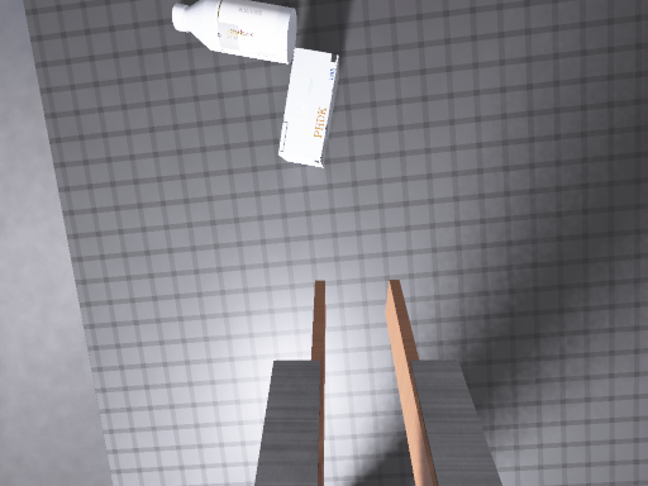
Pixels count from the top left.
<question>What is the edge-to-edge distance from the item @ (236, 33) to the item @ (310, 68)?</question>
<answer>1.5 cm</answer>
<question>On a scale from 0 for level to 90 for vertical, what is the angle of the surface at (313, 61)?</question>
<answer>0°</answer>
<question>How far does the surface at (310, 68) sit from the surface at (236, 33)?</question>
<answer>10.7 cm</answer>
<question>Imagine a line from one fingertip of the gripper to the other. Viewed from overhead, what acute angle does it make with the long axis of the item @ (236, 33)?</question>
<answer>11°</answer>
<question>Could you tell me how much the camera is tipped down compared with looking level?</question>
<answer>83°</answer>
